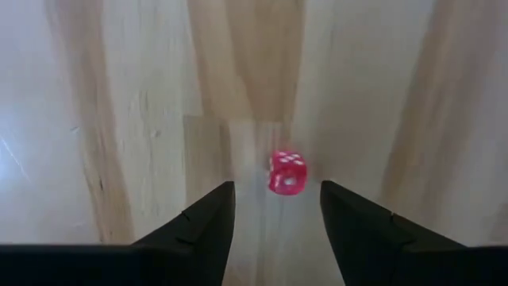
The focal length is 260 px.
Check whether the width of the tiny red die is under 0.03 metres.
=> Yes.
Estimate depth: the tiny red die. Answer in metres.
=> 0.106 metres.
